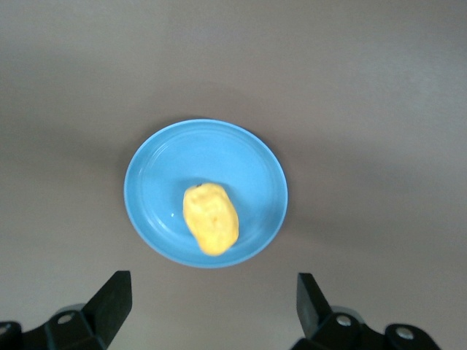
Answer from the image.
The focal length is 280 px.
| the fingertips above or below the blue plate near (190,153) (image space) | Below. |
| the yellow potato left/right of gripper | Left. |
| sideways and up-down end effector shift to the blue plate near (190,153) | 4 centimeters left, 7 centimeters up. |
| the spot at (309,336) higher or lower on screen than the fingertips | Lower. |
